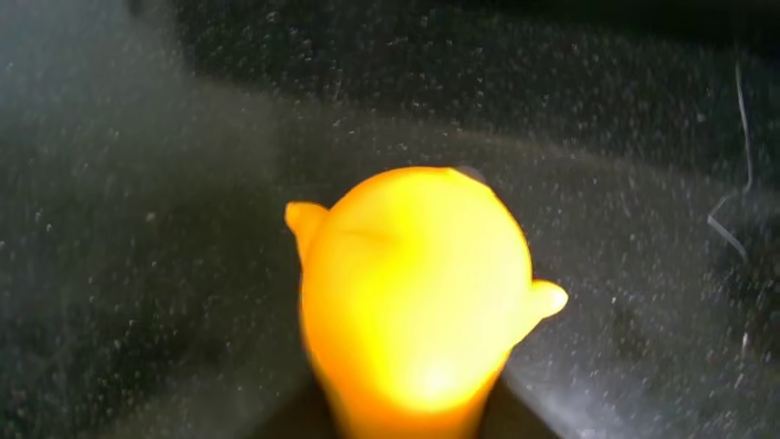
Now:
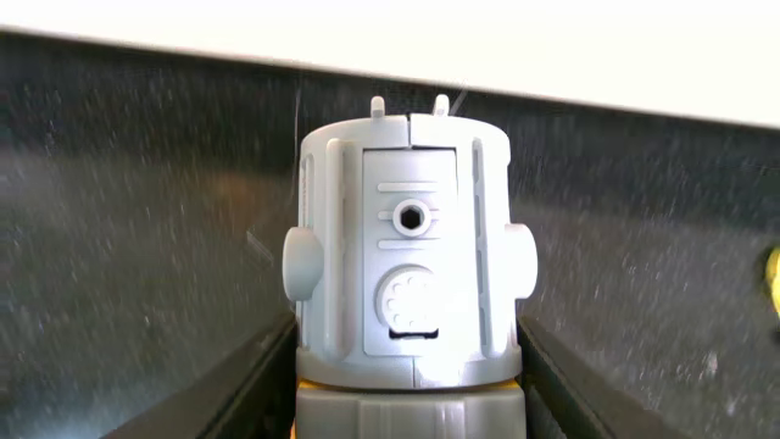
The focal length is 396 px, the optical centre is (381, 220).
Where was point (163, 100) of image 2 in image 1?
[585, 61]
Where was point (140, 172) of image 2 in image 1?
[578, 137]
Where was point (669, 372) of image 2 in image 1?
out of view
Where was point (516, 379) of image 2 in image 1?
on the gripper
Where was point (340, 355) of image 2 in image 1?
moved
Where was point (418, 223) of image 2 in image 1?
out of view
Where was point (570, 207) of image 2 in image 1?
out of view
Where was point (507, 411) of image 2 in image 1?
moved
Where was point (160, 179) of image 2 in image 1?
[601, 148]
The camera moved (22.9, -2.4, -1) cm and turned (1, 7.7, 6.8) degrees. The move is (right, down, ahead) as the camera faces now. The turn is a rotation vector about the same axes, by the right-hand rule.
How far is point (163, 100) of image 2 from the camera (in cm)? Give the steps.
Match in image 1: (585, 61)
Lens distortion: small
With the camera's turn undone = (585, 61) rotated by (-1, -7.7, -6.8) degrees = (502, 59)
Shift in x = 502 - 163 = 339 px
Pixels from centre = 502 - 381 = 121 px
Depth = (focal length * move right - pixels from centre * move ahead) / shift = (396 * 22.9 - 121 * (-1)) / 339 = (9068.4 - (-121)) / 339 = 9189.4 / 339 = 27.1 cm
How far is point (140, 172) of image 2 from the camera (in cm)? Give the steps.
Match in image 1: (578, 137)
Lens distortion: small
With the camera's turn undone = (578, 137) rotated by (-1, -7.7, -6.8) degrees = (505, 130)
Shift in x = 505 - 140 = 365 px
Pixels from centre = 505 - 381 = 124 px
Depth = (focal length * move right - pixels from centre * move ahead) / shift = (396 * 22.9 - 124 * (-1)) / 365 = (9068.4 - (-124)) / 365 = 9192.4 / 365 = 25.2 cm
